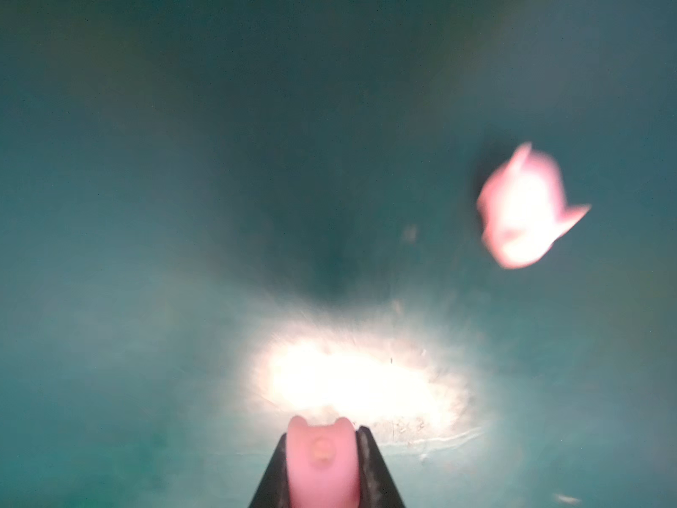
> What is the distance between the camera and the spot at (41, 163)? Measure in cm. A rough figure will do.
approximately 17 centimetres
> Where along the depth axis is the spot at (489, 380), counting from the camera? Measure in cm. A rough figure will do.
approximately 18 centimetres
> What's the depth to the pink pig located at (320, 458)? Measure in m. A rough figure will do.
approximately 0.08 metres
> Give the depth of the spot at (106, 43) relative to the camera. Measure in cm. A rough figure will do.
approximately 16 centimetres
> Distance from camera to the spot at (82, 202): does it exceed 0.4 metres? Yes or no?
no
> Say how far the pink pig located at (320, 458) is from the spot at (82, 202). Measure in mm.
approximately 199 millimetres
